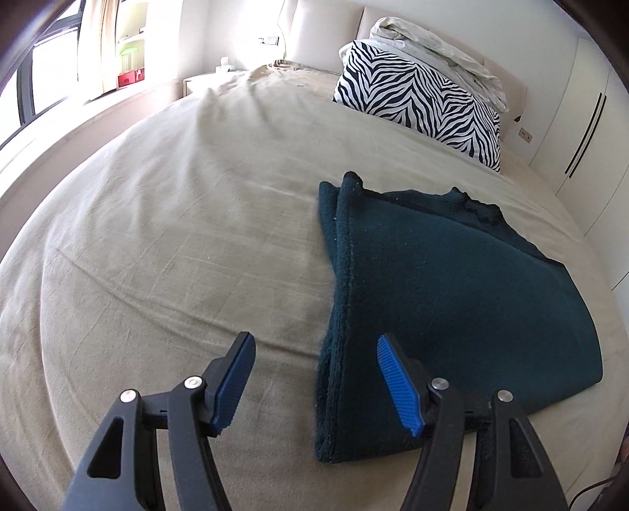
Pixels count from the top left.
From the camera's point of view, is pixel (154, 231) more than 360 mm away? nope
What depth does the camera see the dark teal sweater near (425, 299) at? 176 mm
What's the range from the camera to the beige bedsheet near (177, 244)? 164 mm
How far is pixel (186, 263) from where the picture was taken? 156 mm
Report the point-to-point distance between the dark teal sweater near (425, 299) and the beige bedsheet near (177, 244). 198 mm
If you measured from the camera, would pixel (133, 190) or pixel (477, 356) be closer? pixel (477, 356)
